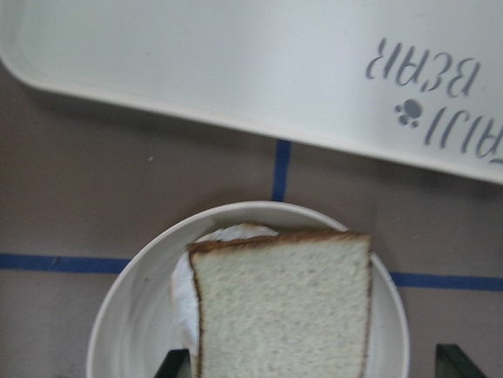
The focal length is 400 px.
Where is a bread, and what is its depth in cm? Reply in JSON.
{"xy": [285, 298], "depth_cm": 22.7}
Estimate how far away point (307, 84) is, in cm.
27.4
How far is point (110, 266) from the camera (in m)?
0.258
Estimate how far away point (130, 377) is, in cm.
25.0
